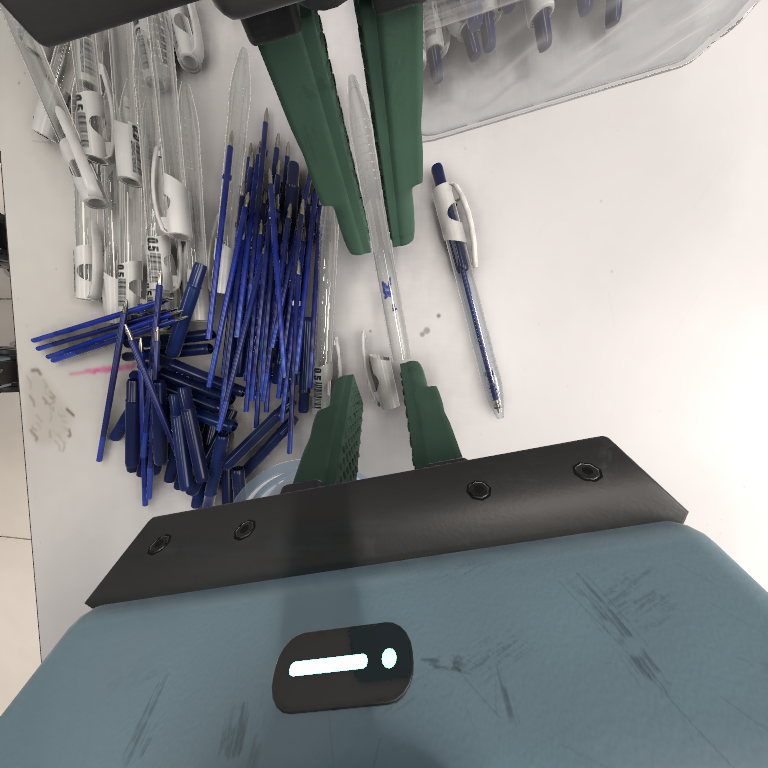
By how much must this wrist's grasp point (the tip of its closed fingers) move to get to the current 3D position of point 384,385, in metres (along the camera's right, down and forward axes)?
(0.002, 0.001, 0.006)

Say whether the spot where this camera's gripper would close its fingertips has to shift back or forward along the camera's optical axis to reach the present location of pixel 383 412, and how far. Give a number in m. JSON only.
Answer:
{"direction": "forward", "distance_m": 0.019}

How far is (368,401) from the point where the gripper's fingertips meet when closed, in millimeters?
23

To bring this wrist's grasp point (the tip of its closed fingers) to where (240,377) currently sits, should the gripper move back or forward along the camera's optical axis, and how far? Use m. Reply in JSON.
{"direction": "forward", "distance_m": 0.024}

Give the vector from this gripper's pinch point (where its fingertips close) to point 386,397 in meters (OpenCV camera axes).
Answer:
(0.003, 0.007, 0.006)

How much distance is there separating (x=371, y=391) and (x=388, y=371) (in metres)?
0.017

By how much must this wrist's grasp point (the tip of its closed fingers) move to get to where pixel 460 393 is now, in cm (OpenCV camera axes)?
(4.7, 0.5, 1.5)

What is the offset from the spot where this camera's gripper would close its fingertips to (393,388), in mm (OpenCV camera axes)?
(7, 2, 8)

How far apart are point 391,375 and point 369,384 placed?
1.5 centimetres

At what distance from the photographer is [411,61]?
0.235 feet

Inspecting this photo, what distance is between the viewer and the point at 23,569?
613 millimetres

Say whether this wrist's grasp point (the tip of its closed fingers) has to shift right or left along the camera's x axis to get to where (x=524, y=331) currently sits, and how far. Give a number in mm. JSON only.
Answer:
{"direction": "right", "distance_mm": 81}

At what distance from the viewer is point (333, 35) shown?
0.504 ft

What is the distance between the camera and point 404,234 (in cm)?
12.5

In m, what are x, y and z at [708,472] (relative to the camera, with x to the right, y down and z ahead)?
(0.184, 0.050, 0.161)

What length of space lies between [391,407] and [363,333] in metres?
0.045

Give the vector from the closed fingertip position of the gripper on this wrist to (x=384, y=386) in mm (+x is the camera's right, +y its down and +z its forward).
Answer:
(2, 1, 6)

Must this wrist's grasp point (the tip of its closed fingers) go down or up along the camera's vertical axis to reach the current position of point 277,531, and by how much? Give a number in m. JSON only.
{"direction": "down", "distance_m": 0.031}

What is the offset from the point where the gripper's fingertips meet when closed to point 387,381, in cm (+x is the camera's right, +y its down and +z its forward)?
(0.4, -0.2, 0.6)

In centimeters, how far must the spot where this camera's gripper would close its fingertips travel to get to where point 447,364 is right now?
4.3
